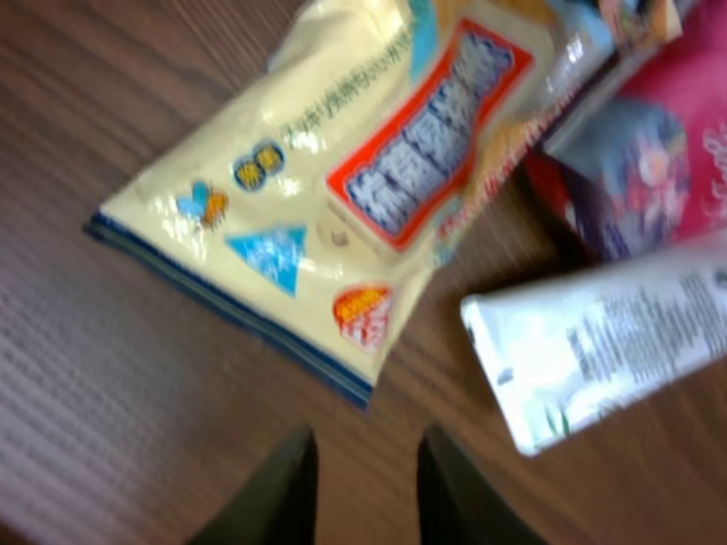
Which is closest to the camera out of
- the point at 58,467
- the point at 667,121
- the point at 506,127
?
the point at 506,127

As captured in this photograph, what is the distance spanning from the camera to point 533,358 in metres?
0.21

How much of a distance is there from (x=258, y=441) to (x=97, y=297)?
0.316 ft

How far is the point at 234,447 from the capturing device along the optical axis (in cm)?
23.0

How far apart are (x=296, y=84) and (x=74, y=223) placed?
105 millimetres

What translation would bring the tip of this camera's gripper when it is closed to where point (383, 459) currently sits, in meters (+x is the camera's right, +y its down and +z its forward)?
(0.010, 0.061, 0.156)

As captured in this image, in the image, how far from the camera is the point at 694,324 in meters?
0.19

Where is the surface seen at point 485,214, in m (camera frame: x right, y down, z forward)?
(0.060, -0.029, 0.243)

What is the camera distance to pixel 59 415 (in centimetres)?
20.8

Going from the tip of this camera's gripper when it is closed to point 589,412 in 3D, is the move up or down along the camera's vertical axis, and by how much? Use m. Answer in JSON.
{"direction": "down", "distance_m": 0.025}

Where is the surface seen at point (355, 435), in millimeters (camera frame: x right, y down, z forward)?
(-4, 81, 245)

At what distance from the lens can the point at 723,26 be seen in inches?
7.04

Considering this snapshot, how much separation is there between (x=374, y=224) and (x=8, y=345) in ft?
0.51

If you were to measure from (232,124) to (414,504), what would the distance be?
0.685 feet

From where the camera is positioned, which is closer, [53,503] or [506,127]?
[506,127]

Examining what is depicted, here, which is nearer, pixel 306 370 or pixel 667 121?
pixel 667 121

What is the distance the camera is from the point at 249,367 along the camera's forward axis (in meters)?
0.23

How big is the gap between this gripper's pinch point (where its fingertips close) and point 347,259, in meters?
0.10

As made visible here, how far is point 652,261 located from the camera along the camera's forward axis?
19.9 cm

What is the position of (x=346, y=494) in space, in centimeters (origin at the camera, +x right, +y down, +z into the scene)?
(-0.9, 11.2, 24.9)

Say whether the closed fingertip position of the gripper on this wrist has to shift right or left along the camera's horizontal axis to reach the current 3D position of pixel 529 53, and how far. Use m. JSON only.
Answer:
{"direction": "right", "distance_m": 0.056}

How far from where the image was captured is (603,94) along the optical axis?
0.619ft

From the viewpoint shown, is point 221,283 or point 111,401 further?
point 111,401

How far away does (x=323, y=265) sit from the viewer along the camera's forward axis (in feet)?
0.60

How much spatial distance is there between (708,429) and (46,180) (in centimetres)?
38.6

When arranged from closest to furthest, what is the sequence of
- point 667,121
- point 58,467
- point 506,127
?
point 506,127 < point 667,121 < point 58,467

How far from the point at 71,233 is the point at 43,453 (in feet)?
0.31
